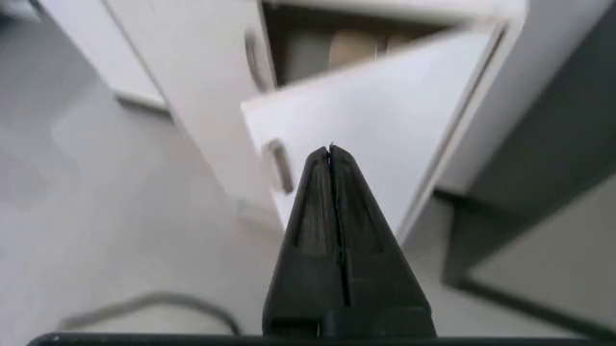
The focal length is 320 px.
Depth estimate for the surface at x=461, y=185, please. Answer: 1.105 meters.
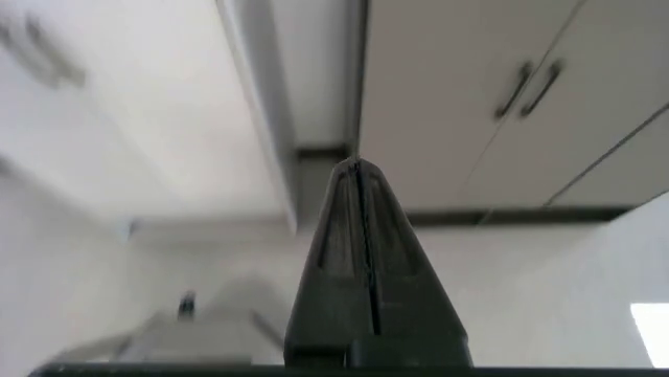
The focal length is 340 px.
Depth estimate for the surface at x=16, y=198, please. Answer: 0.947 meters.
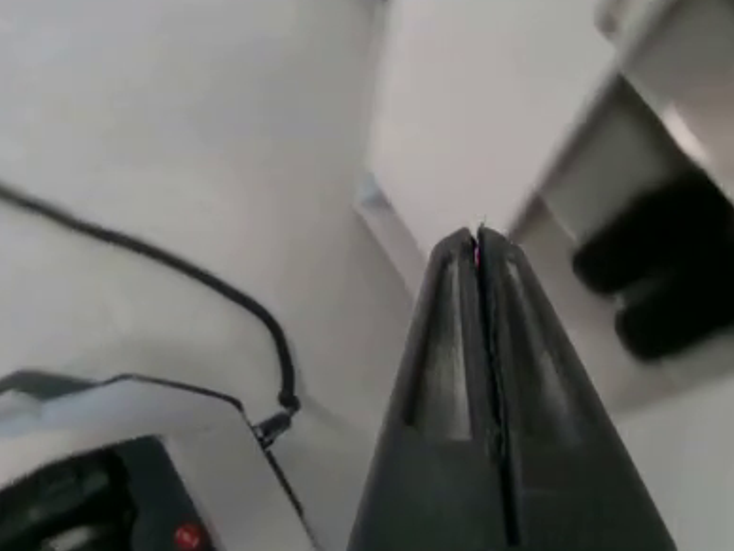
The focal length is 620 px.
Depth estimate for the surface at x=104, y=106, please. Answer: 1.029 meters.
